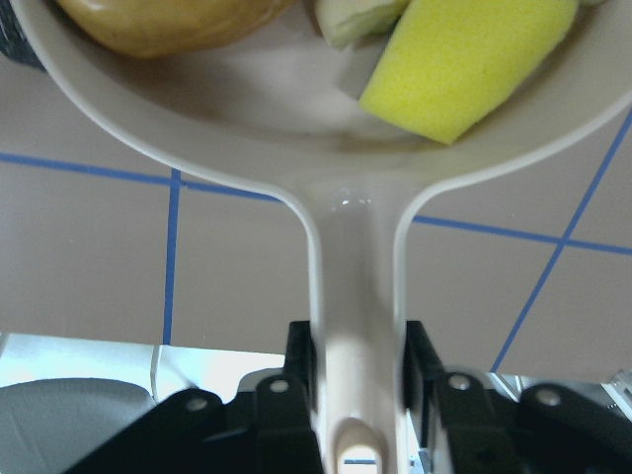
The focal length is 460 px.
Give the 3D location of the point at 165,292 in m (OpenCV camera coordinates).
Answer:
(-0.186, 0.067, 0.543)

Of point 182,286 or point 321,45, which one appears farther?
point 182,286

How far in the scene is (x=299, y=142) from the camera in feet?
0.60

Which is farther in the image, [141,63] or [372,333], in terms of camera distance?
[141,63]

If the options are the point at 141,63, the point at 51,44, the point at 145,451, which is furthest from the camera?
the point at 141,63

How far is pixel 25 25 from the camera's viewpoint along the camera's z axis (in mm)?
133

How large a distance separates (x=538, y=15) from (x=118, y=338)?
0.56 m

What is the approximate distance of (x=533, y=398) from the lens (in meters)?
0.10

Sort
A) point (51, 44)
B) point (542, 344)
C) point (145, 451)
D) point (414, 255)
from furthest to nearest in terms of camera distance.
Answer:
point (542, 344)
point (414, 255)
point (51, 44)
point (145, 451)

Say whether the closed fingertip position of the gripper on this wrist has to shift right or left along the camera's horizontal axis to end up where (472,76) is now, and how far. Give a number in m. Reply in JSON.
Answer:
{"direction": "right", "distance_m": 0.040}

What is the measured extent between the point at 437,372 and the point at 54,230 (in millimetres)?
489

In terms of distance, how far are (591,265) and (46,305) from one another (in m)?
0.66

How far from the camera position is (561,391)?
4.14 inches

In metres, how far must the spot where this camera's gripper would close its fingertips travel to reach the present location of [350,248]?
0.04

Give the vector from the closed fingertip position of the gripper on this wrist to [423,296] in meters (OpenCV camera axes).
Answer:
(0.111, 0.036, 0.410)

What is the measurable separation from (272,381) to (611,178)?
20.93 inches

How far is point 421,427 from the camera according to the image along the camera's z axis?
127mm

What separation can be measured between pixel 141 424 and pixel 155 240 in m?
0.44

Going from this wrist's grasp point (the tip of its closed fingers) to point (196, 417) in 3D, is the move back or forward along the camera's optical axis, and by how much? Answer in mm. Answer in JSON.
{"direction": "back", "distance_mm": 59}

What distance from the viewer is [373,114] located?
185mm

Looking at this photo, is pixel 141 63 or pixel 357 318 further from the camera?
pixel 141 63

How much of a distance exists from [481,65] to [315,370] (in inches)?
4.59

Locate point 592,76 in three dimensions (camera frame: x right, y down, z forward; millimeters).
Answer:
(87, -51, 149)

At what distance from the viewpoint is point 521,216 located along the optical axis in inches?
20.83

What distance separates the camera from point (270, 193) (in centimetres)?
14.6

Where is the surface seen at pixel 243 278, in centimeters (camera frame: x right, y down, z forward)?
(-9.6, 5.1, 55.0)

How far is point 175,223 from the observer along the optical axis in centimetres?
50.2
